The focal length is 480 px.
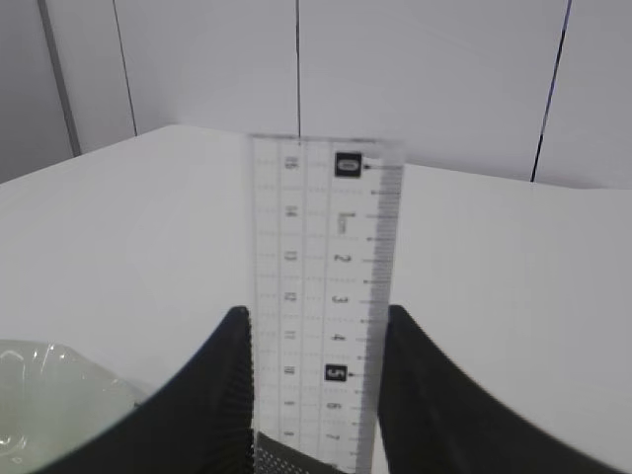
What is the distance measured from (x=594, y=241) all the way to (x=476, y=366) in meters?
0.274

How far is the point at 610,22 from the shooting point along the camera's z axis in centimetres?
60.5

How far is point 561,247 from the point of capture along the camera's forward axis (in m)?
0.539

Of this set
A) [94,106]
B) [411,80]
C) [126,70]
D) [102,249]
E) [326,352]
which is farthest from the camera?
[94,106]

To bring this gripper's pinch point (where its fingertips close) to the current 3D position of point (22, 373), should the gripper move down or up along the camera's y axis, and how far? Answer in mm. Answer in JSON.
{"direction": "down", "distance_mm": 75}

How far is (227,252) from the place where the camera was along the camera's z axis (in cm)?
53.1

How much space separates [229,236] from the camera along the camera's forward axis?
0.566 m

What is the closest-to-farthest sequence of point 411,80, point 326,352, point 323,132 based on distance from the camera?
point 326,352 → point 411,80 → point 323,132

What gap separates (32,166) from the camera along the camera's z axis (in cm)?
106.5

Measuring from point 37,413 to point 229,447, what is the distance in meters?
0.286

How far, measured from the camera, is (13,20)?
943 millimetres

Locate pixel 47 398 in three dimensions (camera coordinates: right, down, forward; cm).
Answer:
(-17.0, 11.3, 30.8)

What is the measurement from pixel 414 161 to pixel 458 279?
0.356 meters

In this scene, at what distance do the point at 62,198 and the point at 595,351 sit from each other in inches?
25.50

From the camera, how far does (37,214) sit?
0.622 m

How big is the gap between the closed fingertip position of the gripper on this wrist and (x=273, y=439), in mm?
32

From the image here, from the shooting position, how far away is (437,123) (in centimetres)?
75.7

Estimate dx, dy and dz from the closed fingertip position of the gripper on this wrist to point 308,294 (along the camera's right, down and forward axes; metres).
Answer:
(-0.001, -0.010, -0.020)

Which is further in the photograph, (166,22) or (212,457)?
(166,22)

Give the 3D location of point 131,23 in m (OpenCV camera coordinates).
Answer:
(-0.349, -0.367, 0.917)

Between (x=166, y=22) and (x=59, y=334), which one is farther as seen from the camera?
(x=166, y=22)

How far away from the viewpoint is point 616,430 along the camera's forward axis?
32.0cm

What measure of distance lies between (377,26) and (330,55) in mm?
91

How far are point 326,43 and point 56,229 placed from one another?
1.563ft

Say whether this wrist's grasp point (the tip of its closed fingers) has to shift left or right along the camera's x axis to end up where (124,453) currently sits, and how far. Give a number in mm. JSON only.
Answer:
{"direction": "left", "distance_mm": 24}

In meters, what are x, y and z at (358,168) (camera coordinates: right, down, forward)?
(0.007, -0.009, 0.088)

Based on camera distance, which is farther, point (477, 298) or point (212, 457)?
point (477, 298)
